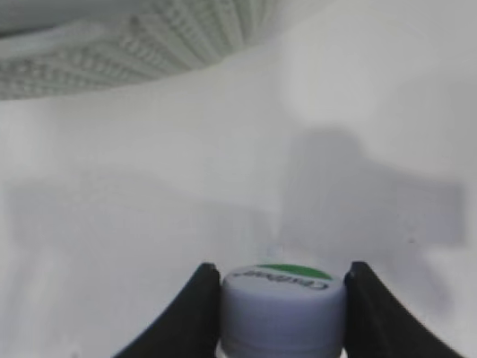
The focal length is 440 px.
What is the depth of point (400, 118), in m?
0.147
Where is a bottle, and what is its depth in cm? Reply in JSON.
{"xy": [281, 356], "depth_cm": 9.4}
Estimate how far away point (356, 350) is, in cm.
10.1
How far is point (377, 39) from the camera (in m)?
0.147
